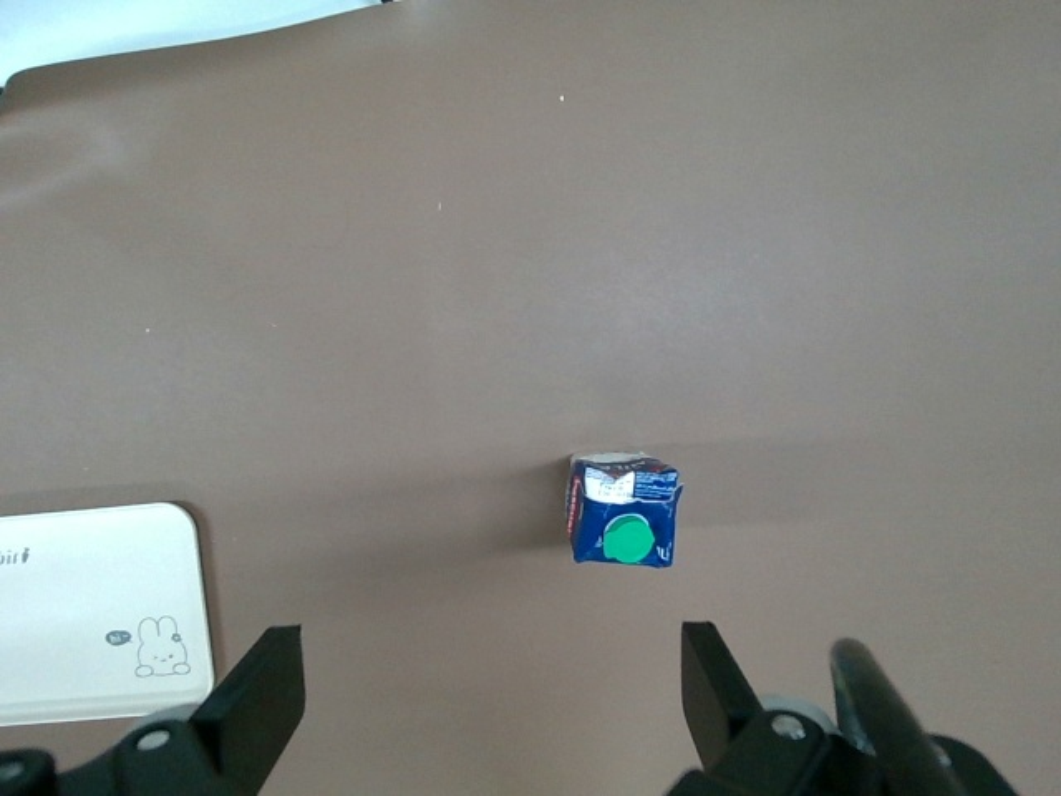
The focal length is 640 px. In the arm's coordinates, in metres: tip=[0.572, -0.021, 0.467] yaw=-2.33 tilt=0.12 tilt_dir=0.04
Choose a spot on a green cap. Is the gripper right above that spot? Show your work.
Green cap: at (627, 534)
Spot straight below the gripper: (560, 446)
Gap right in the picture ~ 0.052 m
Gap up in the picture ~ -0.039 m
Picture right, in the arm's axes = (cos(yaw), sin(yaw)) = (cos(-2.33), sin(-2.33)) = (-0.688, -0.725)
Picture up, in the arm's axes = (-sin(yaw), cos(yaw)) = (0.725, -0.688)
Move = gap right * picture right + gap up * picture up = 0.052 * (-0.688, -0.725) + (-0.039) * (0.725, -0.688) = (-0.064, -0.011) m
Goal = tip + move = (0.572, -0.021) + (-0.064, -0.011) = (0.508, -0.032) m
Distance to move = sqrt((-0.064)**2 + (-0.011)**2) = 0.065 m
Lined up (within 0.02 m)? 0.065 >= 0.02, so no
